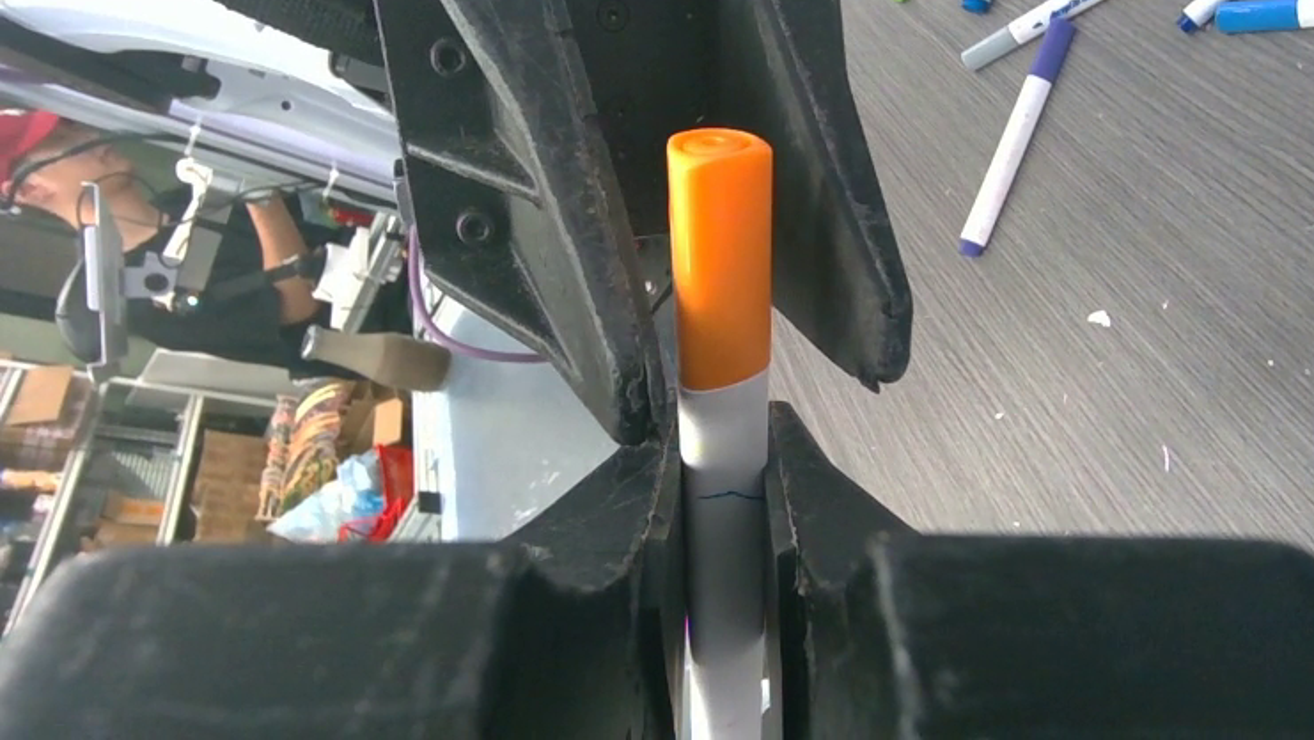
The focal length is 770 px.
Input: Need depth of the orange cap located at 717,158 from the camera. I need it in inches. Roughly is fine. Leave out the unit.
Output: 3
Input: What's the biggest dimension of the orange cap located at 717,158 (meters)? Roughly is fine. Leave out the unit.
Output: 0.03
